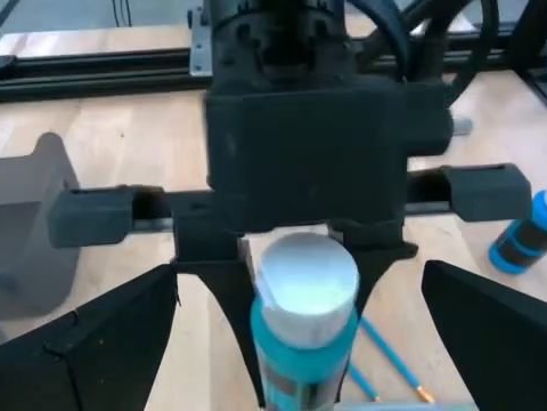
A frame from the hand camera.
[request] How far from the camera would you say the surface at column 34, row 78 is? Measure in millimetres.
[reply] About 466 mm from the camera.
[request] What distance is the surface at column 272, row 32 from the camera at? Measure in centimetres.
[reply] It's roughly 13.0 cm from the lens.
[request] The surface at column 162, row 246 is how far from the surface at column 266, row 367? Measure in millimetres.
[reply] roughly 230 mm
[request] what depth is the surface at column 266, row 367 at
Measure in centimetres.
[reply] Its depth is about 12.7 cm.
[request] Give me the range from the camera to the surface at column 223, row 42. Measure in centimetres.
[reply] It's roughly 13.4 cm from the lens.
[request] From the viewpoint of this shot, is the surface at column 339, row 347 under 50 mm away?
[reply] No
